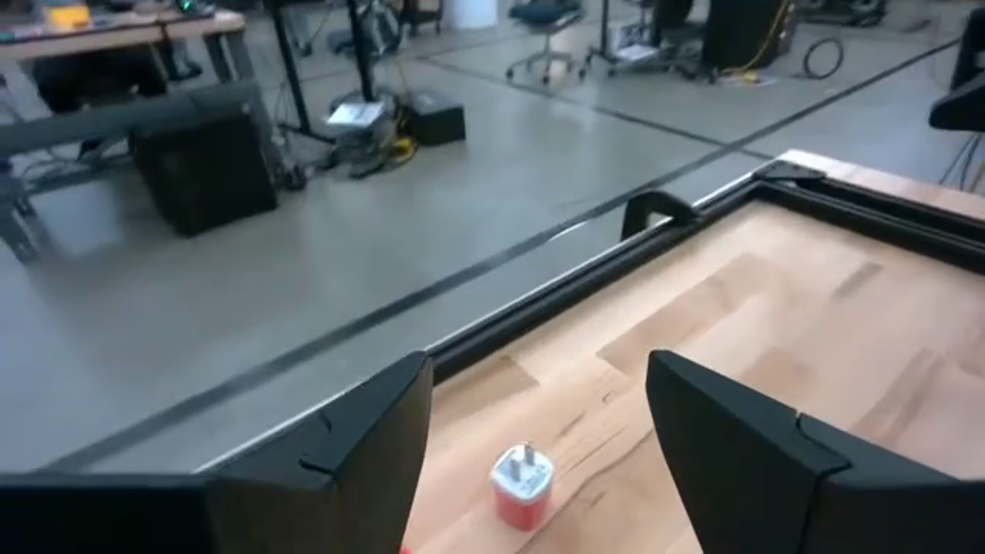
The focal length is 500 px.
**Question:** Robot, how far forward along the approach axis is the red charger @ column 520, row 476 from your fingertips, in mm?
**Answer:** About 121mm.

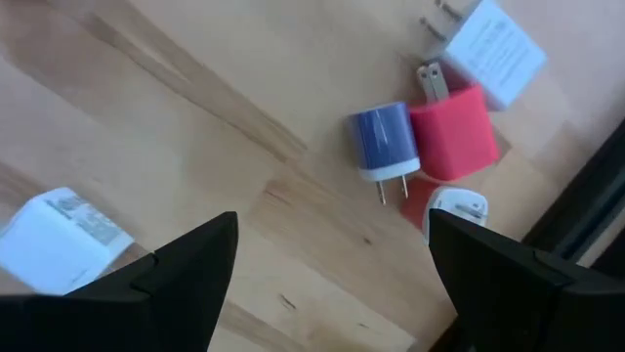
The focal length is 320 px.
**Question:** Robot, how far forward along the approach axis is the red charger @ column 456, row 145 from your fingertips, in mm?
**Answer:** About 54mm.

